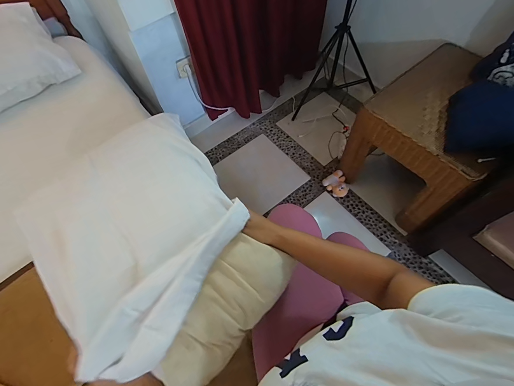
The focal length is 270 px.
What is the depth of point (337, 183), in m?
1.246
